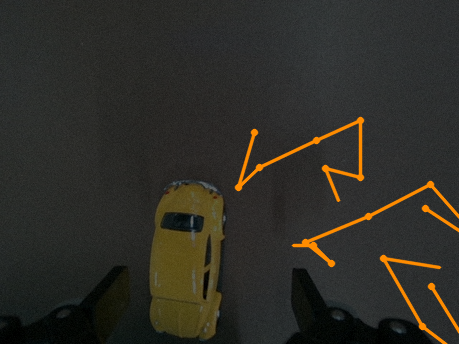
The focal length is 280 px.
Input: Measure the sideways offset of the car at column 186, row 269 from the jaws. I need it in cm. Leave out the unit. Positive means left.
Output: 1.5
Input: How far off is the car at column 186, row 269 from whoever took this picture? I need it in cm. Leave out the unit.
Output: 16.2
